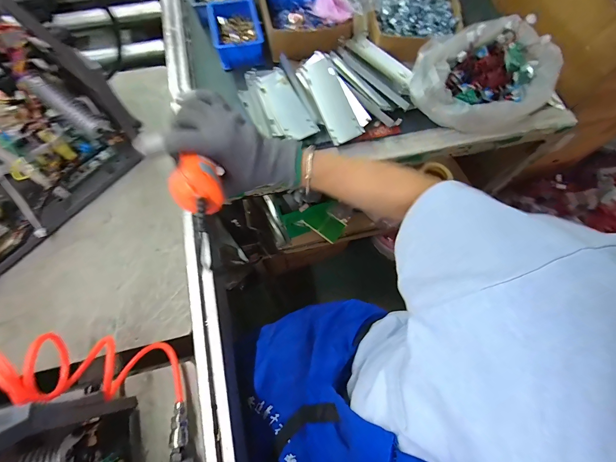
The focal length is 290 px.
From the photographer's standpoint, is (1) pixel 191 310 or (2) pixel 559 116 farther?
(2) pixel 559 116

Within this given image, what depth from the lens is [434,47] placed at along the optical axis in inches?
22.39

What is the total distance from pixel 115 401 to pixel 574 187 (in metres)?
1.456

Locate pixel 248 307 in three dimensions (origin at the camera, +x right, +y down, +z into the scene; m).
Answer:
(-0.241, 0.314, 1.185)

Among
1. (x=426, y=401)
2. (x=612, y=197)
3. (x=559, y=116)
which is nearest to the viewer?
(x=426, y=401)

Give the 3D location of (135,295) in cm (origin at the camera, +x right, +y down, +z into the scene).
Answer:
(-28.1, 10.5, 47.6)

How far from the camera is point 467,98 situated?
0.548m

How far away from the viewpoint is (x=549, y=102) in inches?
24.44

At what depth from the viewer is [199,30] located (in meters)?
0.694

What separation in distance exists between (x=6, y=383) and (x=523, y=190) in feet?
4.501

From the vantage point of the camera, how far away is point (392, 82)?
588 millimetres

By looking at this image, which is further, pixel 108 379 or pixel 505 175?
pixel 505 175

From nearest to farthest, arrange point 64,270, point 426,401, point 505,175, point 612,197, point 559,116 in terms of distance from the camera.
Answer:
point 426,401, point 64,270, point 559,116, point 505,175, point 612,197

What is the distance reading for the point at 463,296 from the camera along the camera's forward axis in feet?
0.588

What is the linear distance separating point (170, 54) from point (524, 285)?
0.823 m

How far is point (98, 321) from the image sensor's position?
466 millimetres

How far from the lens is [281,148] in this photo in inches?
14.02

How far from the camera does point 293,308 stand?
4.046 ft

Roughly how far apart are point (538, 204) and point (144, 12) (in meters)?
1.415

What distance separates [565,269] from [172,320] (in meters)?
0.497

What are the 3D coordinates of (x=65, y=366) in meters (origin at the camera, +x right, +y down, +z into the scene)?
(-0.334, 0.188, 0.401)

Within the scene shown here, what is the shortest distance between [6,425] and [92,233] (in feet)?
1.134

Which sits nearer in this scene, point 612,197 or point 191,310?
point 191,310
